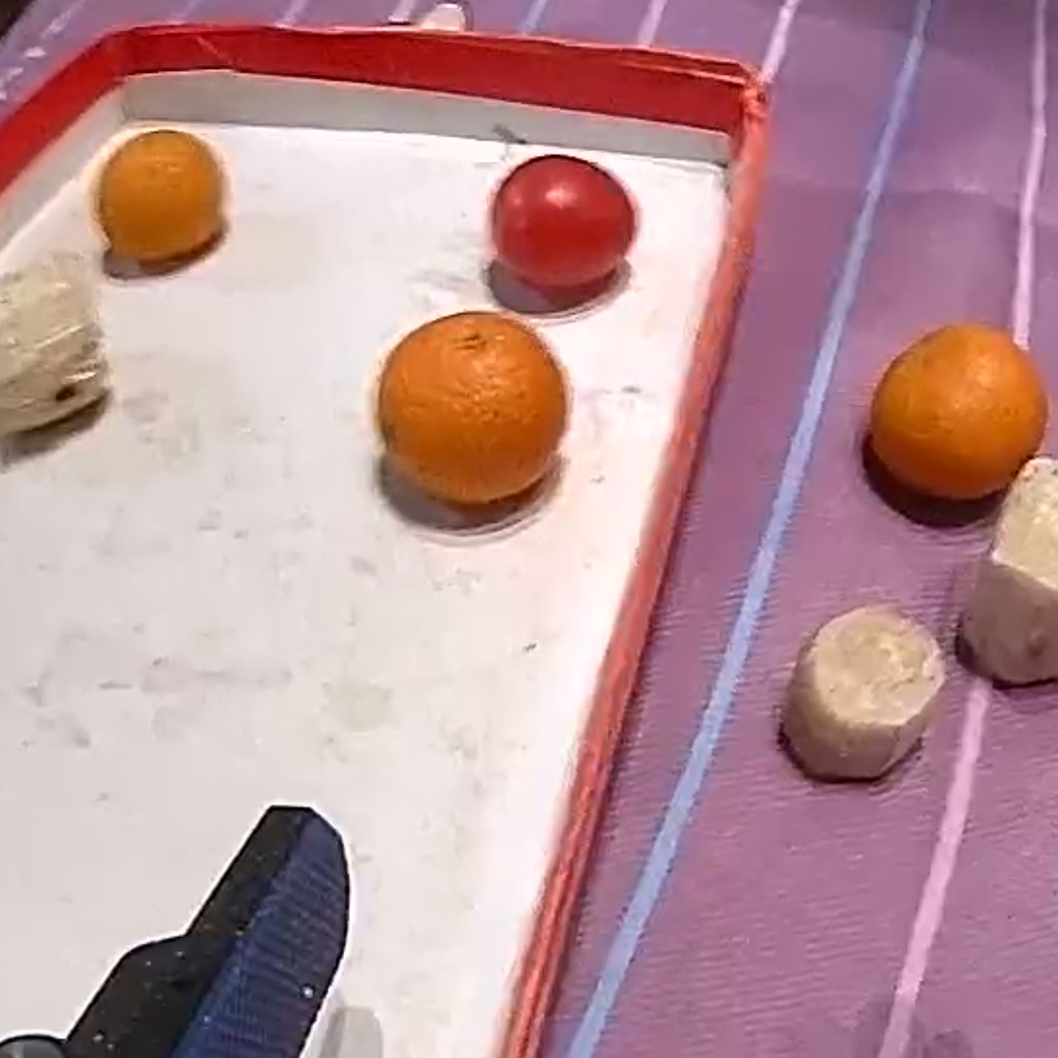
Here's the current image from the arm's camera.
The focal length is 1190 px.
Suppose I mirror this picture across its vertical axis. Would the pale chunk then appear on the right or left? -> Right.
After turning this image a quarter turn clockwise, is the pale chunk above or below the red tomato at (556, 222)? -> Above.
